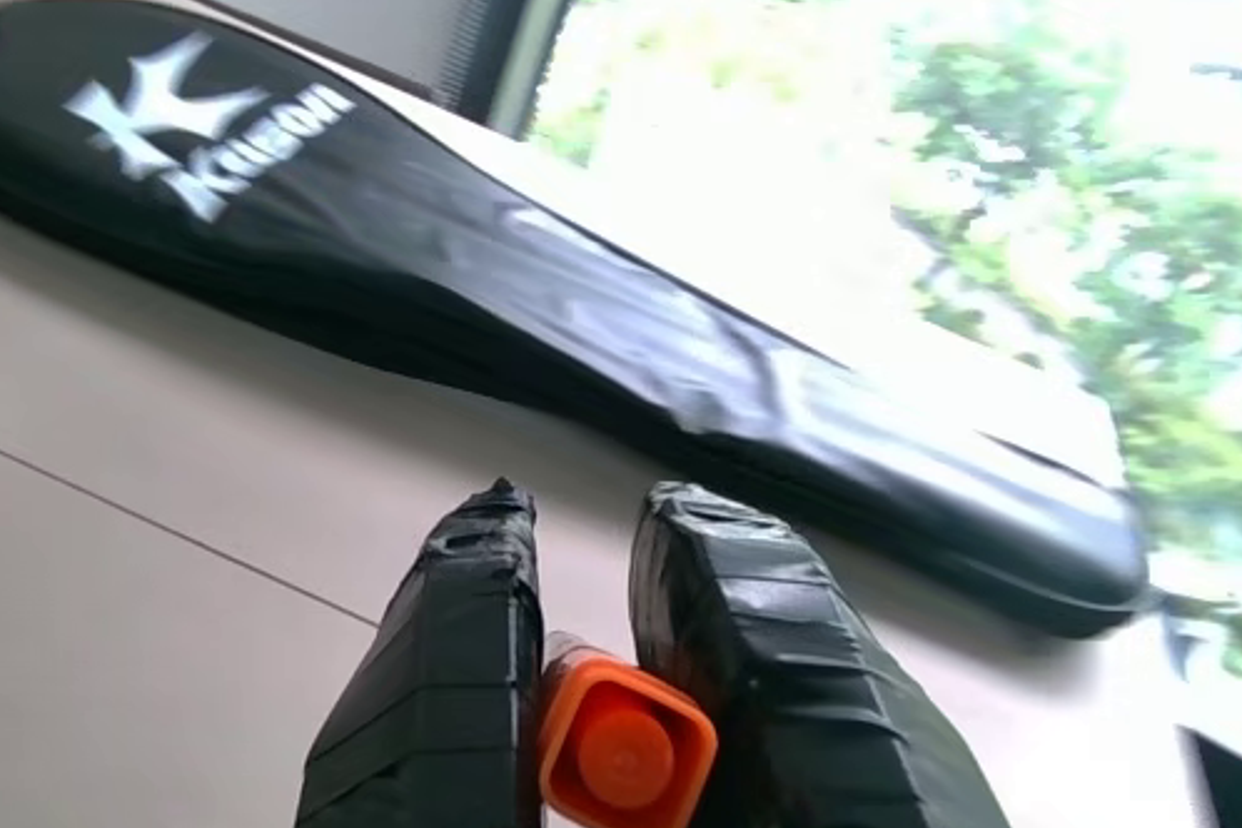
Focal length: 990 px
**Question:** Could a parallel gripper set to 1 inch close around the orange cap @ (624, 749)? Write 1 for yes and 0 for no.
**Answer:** 1

